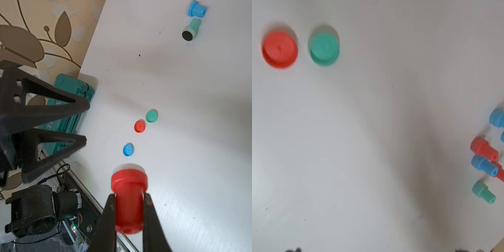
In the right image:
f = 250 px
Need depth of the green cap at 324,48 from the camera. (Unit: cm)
The green cap at 324,48 appears at a camera distance of 21.5 centimetres.

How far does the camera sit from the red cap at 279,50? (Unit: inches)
In this image, the depth of the red cap at 279,50 is roughly 7.7 inches.

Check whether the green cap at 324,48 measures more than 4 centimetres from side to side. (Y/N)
N

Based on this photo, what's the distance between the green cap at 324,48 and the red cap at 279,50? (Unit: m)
The real-world distance between the green cap at 324,48 and the red cap at 279,50 is approximately 0.038 metres.

